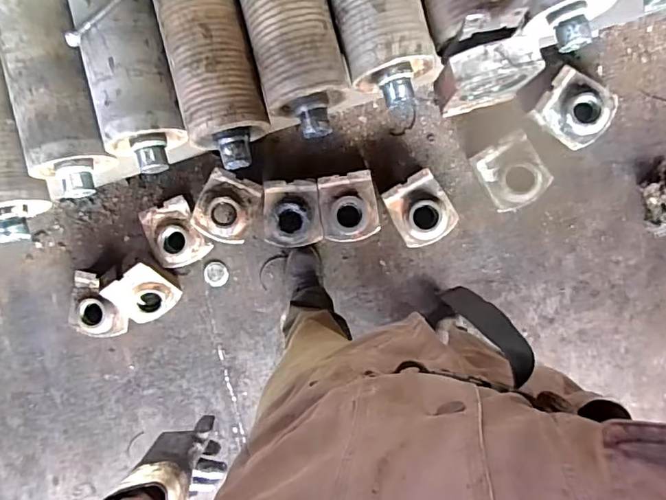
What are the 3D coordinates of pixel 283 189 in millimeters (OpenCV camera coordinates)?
(-138, -171, 1427)

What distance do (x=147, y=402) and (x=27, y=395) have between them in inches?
14.38

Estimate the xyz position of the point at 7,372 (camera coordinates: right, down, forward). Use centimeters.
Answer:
(-98.7, 37.1, 154.1)

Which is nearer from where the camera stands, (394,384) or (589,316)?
(394,384)

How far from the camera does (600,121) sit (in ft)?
4.456

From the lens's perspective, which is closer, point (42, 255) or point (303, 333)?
point (303, 333)

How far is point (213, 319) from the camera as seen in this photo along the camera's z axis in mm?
1514

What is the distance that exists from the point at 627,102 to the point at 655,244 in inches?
16.02

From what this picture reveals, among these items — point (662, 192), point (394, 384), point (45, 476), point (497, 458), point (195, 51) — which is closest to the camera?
point (497, 458)

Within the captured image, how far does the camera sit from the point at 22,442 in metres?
1.534

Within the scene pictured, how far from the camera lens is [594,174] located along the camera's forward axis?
1429 millimetres

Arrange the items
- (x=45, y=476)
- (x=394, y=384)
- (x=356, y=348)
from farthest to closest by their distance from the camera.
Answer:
(x=45, y=476), (x=356, y=348), (x=394, y=384)

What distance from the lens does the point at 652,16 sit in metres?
1.399

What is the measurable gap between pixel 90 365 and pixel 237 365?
0.445 meters

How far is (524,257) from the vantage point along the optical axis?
1.459 meters

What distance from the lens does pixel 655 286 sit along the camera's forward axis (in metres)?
1.428

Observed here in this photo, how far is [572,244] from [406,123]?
0.584 m

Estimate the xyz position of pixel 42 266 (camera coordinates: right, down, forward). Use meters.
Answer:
(-0.889, 0.051, 1.555)

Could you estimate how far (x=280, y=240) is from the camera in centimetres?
143.1

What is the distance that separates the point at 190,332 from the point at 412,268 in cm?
68.4

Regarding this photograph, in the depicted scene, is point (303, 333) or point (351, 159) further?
point (351, 159)

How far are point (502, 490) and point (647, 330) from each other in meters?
1.470

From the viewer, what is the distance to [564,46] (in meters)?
0.921
